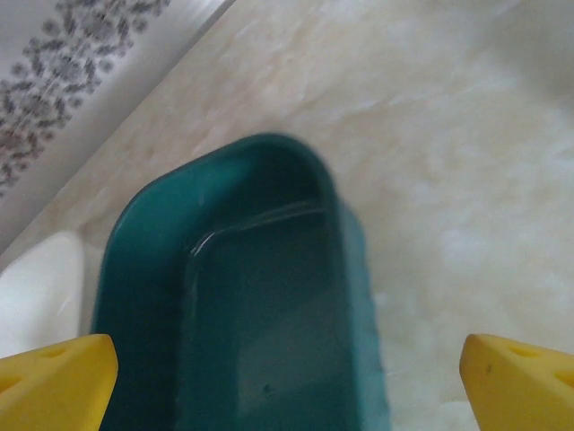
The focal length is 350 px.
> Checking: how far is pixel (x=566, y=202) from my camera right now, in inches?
roughly 6.0 inches
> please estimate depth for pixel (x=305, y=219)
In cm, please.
roughly 22.2 centimeters
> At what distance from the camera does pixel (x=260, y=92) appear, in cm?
roughly 28.9 centimeters
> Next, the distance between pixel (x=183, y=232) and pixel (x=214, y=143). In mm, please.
roughly 89 millimeters
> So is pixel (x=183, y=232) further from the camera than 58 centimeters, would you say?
no
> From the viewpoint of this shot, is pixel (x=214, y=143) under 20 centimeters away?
no
